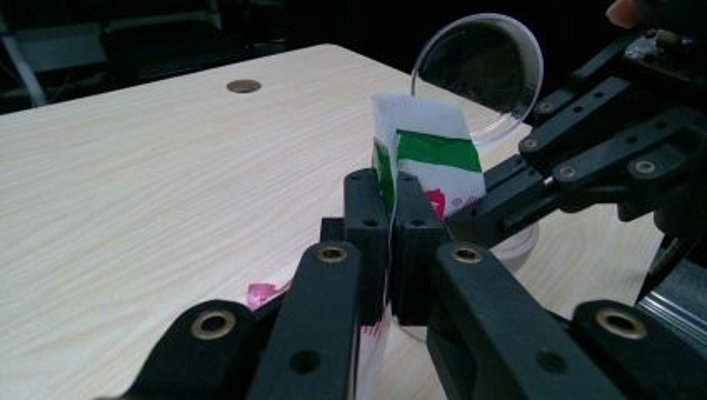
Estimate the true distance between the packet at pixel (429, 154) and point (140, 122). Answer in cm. 41.6 cm
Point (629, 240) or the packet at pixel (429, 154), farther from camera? point (629, 240)
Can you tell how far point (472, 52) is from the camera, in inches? 8.6 in
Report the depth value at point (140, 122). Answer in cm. 42.7 cm
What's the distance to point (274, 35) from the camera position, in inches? 81.4 in
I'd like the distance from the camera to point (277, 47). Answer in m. 2.040 m
